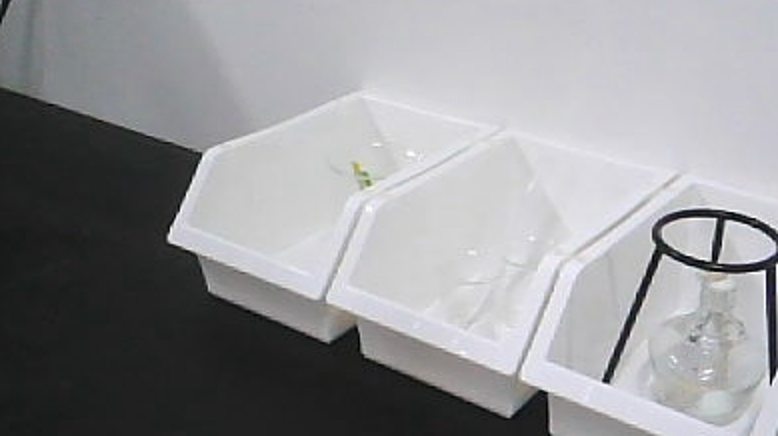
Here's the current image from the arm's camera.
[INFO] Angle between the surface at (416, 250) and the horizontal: 84°
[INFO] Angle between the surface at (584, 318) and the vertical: 8°
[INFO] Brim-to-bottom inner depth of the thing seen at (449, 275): 0.10 metres
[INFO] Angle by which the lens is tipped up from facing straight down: 64°
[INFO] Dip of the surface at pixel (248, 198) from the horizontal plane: 84°
